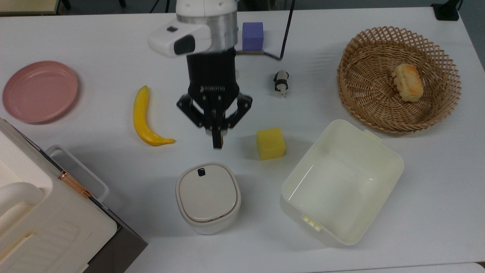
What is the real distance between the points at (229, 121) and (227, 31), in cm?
15.3
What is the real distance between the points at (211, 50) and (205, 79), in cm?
4.3
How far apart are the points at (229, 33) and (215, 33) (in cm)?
2.3
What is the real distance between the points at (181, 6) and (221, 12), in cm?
5.4
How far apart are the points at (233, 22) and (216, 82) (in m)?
0.088
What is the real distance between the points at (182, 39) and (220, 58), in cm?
6.6
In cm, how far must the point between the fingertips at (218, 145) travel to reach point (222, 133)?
3.2
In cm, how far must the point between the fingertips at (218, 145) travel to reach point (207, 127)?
4.7
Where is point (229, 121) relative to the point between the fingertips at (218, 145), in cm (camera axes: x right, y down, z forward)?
2.1, -4.0, -4.2
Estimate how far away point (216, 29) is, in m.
0.461
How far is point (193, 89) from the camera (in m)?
0.543
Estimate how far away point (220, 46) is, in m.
0.475
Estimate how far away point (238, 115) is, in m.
0.555
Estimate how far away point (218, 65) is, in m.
0.494
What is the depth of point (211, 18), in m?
0.452
